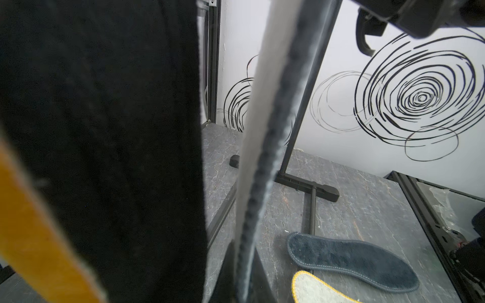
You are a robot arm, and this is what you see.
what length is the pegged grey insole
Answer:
about 26.0 cm
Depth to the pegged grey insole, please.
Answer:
about 32.6 cm
